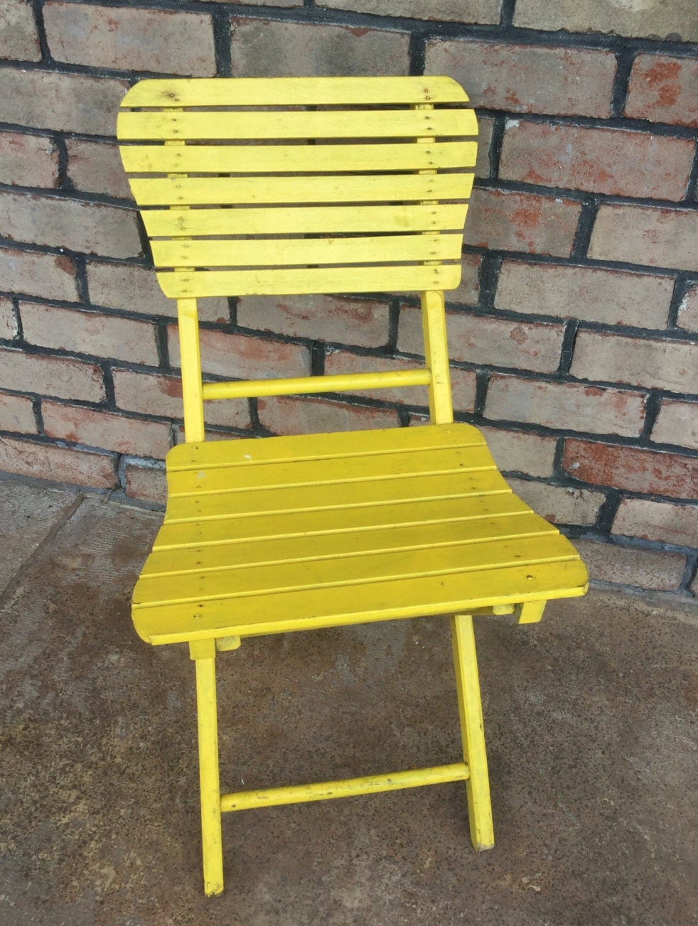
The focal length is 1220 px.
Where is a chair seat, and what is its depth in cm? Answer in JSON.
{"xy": [340, 535], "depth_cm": 108.0}
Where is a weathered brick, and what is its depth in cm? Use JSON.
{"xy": [597, 160], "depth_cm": 126.8}
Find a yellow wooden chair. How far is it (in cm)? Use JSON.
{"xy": [324, 488], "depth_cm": 114.2}
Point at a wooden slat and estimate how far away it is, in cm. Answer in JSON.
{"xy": [294, 123], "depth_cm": 120.6}
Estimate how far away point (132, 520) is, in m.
1.629
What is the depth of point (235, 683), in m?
1.377
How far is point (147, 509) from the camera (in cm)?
165.1
